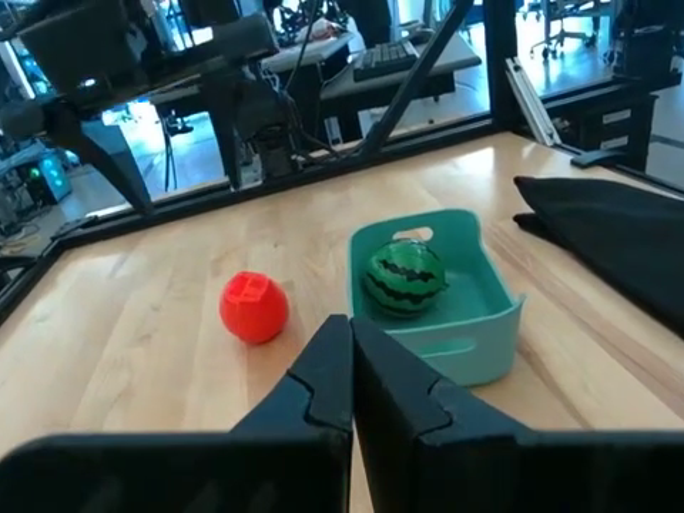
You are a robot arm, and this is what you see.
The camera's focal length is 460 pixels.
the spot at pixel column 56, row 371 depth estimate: 0.404 metres
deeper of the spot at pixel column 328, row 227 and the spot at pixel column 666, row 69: The spot at pixel column 666, row 69
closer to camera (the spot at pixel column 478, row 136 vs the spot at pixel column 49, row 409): The spot at pixel column 49, row 409
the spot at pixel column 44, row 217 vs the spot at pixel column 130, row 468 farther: The spot at pixel column 44, row 217
